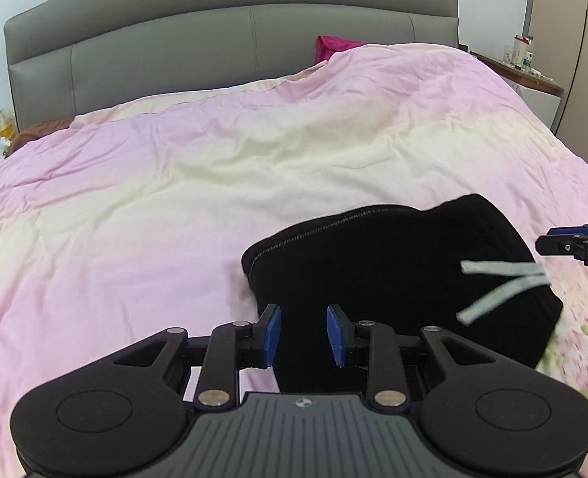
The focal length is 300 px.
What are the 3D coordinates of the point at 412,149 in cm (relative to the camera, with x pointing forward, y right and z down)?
(50.6, 21.9, -16.6)

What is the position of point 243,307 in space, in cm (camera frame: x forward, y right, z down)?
(29.2, -5.1, 6.8)

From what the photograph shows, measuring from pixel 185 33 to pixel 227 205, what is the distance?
0.738m

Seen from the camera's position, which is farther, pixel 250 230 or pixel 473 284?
pixel 250 230

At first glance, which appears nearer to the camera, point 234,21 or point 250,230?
point 250,230

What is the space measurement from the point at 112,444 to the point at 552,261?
0.513m

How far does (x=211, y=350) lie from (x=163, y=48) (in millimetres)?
984

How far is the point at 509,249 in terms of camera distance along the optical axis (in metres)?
0.265

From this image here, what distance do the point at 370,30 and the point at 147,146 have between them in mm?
881

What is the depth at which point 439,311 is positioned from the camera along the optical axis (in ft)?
0.770

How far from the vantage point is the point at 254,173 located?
1.396 feet

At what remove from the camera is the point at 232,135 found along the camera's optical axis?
46.0cm

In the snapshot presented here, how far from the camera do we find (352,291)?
252 millimetres

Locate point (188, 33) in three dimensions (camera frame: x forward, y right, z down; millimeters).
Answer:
(739, -337, -645)

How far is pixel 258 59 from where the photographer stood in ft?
2.706

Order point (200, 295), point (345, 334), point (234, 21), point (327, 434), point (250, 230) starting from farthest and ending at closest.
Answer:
point (234, 21) > point (250, 230) > point (200, 295) > point (345, 334) > point (327, 434)

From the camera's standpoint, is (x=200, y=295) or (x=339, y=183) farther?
(x=339, y=183)

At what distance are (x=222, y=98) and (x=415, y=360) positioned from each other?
0.771m

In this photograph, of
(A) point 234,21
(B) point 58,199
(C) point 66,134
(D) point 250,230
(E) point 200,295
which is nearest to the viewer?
(E) point 200,295

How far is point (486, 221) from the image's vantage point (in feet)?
0.945

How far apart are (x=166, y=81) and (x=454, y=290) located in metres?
0.931

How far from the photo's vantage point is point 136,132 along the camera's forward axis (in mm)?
545

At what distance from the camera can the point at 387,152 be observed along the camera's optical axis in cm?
49.7
